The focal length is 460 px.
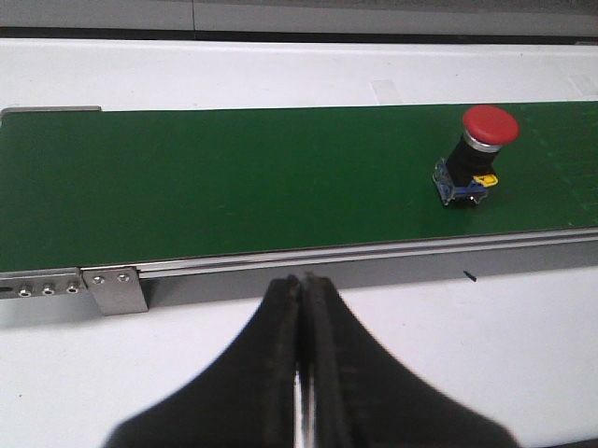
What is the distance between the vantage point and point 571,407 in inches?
13.93

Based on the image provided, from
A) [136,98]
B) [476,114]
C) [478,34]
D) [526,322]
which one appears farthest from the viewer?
[478,34]

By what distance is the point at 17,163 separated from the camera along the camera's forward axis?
345mm

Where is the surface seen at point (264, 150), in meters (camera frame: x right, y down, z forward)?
(-0.029, -0.044, 0.382)

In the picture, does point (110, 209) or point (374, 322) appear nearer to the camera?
point (110, 209)

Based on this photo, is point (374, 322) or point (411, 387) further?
point (374, 322)

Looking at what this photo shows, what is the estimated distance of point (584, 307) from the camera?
40.7cm

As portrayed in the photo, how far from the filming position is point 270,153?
0.381m

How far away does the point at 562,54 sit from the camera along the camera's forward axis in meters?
0.651

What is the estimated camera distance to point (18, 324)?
13.50 inches

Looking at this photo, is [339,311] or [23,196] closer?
[339,311]

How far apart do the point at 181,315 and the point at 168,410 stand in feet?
1.029

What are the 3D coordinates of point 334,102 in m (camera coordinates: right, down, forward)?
(0.040, -0.119, 0.537)

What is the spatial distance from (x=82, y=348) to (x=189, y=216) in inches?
4.90

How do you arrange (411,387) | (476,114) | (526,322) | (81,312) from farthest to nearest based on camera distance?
1. (526,322)
2. (81,312)
3. (476,114)
4. (411,387)

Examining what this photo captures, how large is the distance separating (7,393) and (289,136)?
0.279m

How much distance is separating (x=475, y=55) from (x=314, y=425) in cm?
64.0

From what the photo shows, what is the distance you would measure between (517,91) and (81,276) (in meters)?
0.542

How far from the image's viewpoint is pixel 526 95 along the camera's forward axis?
584 mm

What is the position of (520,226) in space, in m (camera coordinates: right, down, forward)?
(0.174, 0.018, 0.362)

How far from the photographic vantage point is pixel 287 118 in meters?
0.409

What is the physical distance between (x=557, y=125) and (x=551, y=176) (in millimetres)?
72

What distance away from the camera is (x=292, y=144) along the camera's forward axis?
0.390 m
